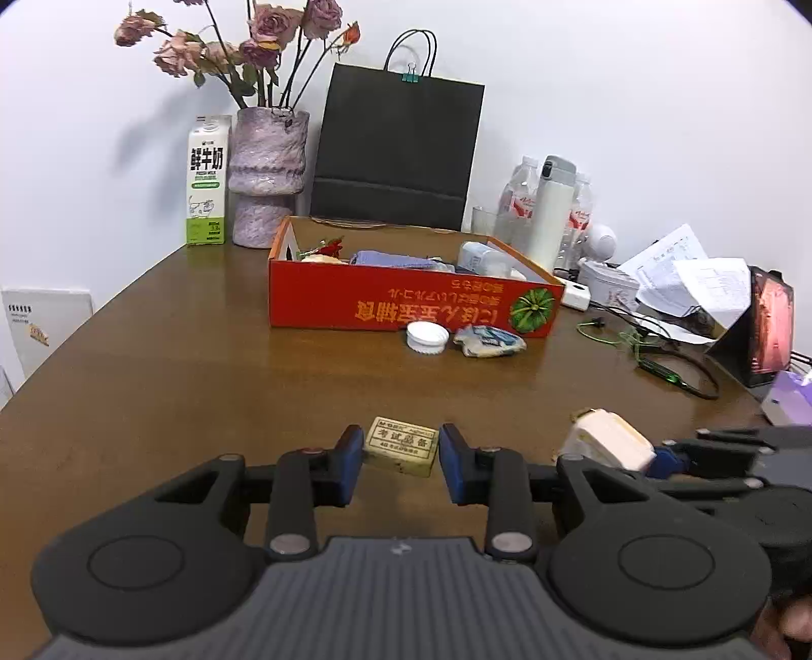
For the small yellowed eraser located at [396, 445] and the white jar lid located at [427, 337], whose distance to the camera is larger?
white jar lid
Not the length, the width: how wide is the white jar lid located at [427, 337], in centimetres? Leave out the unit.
4.1
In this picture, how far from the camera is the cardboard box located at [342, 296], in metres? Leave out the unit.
0.360
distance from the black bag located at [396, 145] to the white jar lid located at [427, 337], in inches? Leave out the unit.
14.4
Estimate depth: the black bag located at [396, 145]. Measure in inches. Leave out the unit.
21.8
